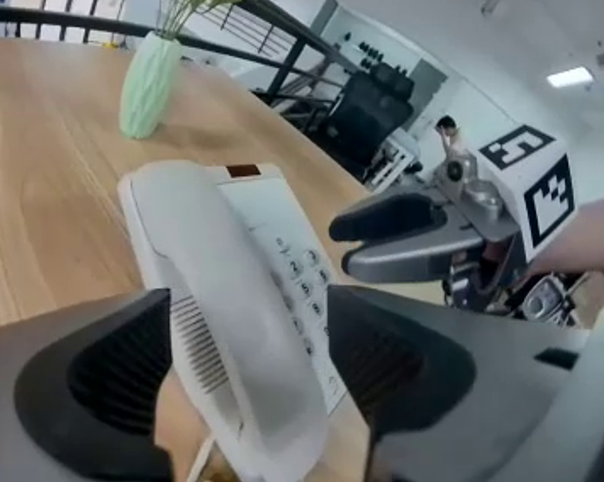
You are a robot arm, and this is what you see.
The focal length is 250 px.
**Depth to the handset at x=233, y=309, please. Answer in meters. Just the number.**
0.131

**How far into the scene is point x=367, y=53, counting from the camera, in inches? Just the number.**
201.9

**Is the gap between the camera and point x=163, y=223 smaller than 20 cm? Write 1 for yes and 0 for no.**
1

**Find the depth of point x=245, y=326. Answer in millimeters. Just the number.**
132

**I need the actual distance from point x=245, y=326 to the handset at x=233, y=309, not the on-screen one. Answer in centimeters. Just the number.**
1.1

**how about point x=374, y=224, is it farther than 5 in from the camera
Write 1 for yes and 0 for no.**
1

